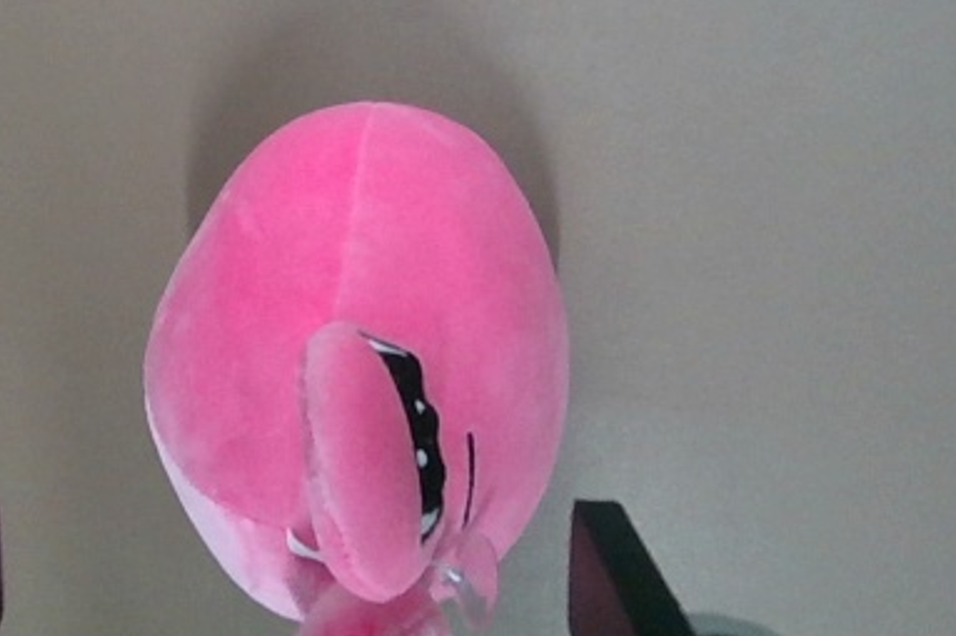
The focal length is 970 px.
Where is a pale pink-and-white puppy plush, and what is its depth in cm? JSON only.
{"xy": [358, 347], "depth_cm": 23.1}
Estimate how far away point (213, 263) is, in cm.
30.3
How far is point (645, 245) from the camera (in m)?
0.37
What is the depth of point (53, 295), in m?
0.43
